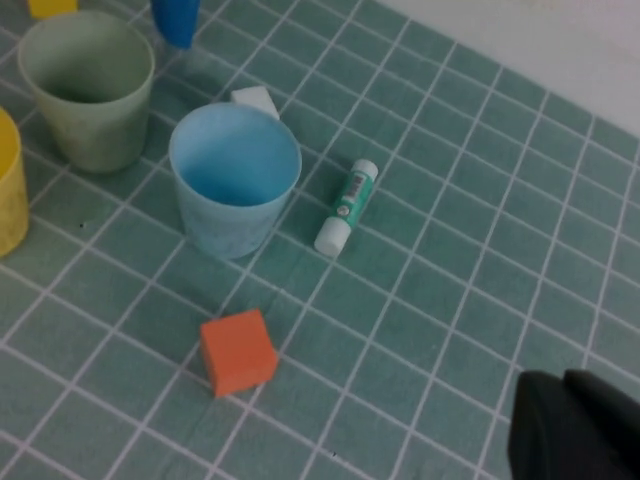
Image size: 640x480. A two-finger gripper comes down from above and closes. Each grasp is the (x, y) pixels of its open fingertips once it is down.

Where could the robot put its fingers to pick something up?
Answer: [[158, 168], [301, 196]]

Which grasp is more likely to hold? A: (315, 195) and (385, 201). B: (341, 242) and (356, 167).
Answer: A

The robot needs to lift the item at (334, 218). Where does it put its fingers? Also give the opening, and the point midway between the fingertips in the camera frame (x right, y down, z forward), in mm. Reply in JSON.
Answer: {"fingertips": [[328, 166], [371, 242]], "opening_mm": 71, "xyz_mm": [27, -34, 454]}

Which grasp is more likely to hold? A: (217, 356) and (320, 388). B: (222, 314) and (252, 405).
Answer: B

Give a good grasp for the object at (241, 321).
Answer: [[186, 374], [277, 346]]

